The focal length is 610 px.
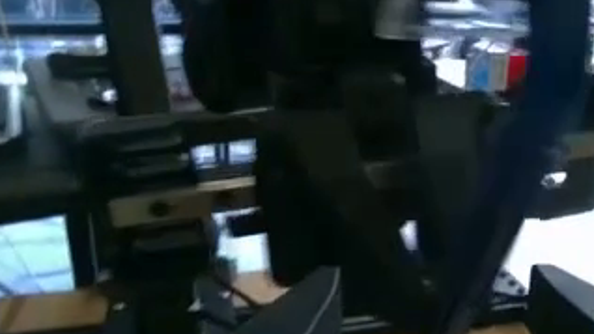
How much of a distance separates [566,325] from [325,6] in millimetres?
145

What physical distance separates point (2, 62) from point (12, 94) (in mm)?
2452

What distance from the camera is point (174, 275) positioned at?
0.796ft

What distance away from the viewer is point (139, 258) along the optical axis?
223 mm

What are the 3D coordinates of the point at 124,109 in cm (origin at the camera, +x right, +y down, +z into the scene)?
(-13.9, -4.8, 52.7)

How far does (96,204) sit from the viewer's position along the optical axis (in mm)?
201

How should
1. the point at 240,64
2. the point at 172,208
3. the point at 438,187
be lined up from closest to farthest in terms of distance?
1. the point at 438,187
2. the point at 172,208
3. the point at 240,64

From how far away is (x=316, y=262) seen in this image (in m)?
0.190

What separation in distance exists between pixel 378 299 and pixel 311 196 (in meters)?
0.039

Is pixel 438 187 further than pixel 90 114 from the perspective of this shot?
No

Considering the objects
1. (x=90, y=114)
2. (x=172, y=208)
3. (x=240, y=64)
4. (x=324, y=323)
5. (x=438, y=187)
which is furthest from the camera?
(x=90, y=114)

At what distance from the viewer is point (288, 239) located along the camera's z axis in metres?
0.191

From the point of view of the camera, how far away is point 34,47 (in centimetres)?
345.4

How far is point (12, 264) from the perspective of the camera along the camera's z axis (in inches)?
89.52

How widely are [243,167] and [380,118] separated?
4.8 centimetres

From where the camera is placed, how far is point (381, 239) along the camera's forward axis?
0.505 feet

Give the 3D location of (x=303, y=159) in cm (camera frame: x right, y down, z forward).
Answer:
(0.3, -0.2, 17.8)

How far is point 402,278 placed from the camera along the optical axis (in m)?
0.144

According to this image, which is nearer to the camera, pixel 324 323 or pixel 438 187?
pixel 324 323

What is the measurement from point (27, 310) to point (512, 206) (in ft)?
2.202

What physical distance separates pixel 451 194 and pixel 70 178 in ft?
2.773

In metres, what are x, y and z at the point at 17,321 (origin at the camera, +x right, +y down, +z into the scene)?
(-0.284, 0.161, 0.666)
